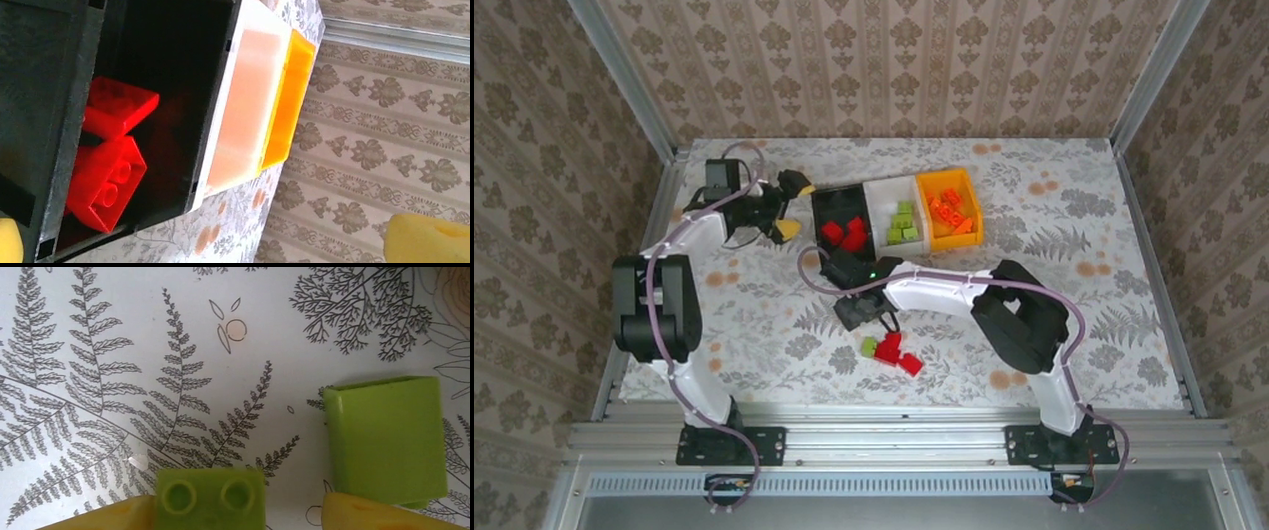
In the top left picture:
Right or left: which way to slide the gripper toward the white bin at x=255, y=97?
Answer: Right
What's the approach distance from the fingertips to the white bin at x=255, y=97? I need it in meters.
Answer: About 0.229 meters
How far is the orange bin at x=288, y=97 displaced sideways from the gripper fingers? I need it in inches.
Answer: Right: 4.1 inches
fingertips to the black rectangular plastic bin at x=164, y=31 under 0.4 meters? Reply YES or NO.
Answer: YES
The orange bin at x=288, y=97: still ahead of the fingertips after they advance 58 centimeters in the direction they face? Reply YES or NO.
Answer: NO
